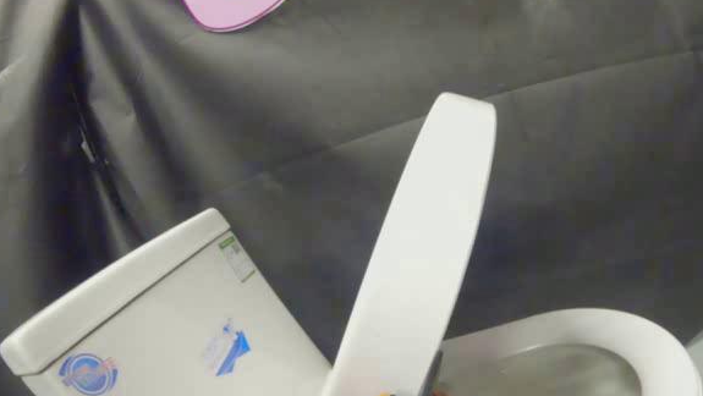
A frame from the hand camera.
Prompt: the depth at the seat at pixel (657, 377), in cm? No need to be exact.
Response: It's 25 centimetres away.

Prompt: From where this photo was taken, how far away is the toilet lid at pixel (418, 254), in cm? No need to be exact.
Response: 13 centimetres from the camera.

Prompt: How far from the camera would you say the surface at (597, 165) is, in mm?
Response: 549 millimetres.

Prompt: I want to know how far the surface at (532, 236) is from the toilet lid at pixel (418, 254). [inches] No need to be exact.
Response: 23 inches

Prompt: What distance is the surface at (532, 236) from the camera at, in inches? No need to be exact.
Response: It's roughly 25 inches from the lens.

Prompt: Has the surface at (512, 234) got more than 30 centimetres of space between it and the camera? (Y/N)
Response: Y

